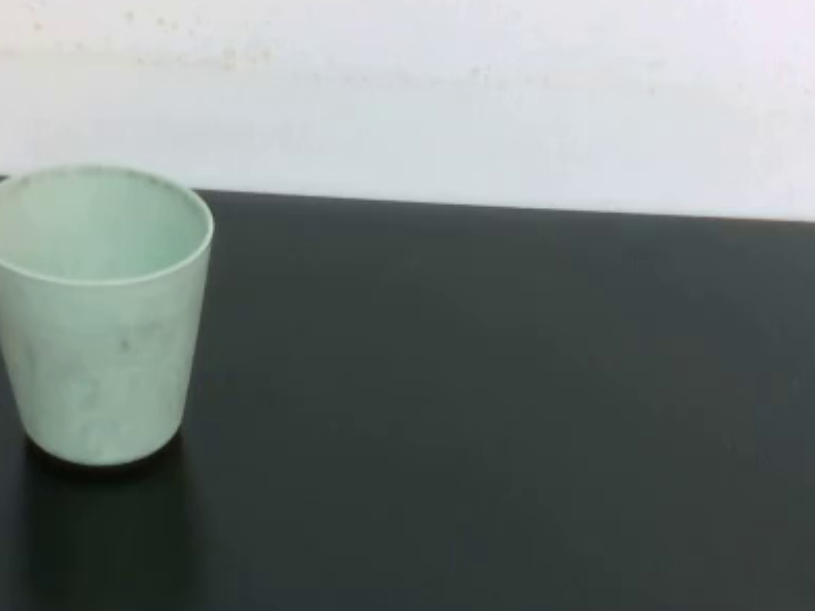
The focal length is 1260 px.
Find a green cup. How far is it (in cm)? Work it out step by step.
Location: (92, 251)
Opposite edges: (91, 167), (91, 463)
Apparent span = 463 - 167 = 296 px
Actual span ≈ 12.1 cm
Depth = focal length × actual span / apparent span = 1260 × 12.1 / 296 = 51.5 cm
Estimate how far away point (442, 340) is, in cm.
60.3
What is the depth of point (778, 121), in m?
0.725
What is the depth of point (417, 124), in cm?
71.9
